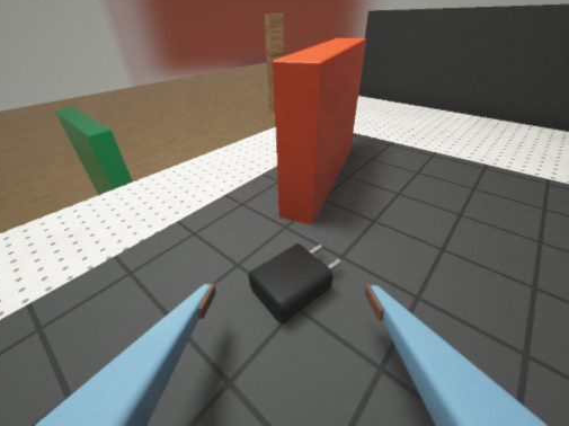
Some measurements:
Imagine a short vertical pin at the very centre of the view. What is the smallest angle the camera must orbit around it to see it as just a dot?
approximately 53°
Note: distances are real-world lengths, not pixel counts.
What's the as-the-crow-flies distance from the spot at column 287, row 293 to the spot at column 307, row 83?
approximately 0.13 metres
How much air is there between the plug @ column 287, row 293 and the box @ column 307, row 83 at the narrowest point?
approximately 0.04 metres
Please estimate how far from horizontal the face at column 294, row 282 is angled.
approximately 1°
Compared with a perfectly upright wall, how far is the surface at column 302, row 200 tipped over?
approximately 0°
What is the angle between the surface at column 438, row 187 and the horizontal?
approximately 0°
